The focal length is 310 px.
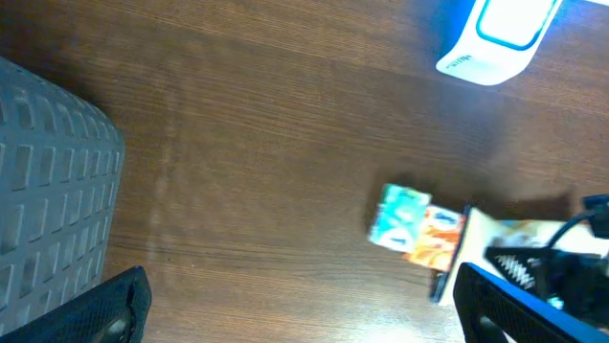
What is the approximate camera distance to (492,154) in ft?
1.355

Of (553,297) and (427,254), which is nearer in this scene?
(553,297)

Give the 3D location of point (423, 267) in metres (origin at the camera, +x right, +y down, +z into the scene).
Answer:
(0.158, 0.127, 0.409)

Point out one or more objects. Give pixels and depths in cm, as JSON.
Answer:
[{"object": "white scanner", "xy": [500, 37], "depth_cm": 33.6}]

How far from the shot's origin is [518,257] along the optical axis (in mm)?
339

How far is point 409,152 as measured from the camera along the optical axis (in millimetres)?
402

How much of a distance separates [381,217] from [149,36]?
0.351m

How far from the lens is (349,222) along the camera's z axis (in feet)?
1.306

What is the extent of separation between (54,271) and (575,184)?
0.600m

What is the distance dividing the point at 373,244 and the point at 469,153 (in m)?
0.175

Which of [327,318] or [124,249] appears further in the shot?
[327,318]

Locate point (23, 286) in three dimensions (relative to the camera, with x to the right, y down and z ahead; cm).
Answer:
(-18.0, 7.4, 19.8)

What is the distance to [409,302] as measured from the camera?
0.409 meters

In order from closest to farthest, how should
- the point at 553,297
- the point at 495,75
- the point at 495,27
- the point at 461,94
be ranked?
the point at 553,297
the point at 495,27
the point at 495,75
the point at 461,94

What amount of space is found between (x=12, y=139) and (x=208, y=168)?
0.220 metres

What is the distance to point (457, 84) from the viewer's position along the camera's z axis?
40.5 cm

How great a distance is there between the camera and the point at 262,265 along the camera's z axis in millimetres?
390

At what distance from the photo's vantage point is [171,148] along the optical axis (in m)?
0.375
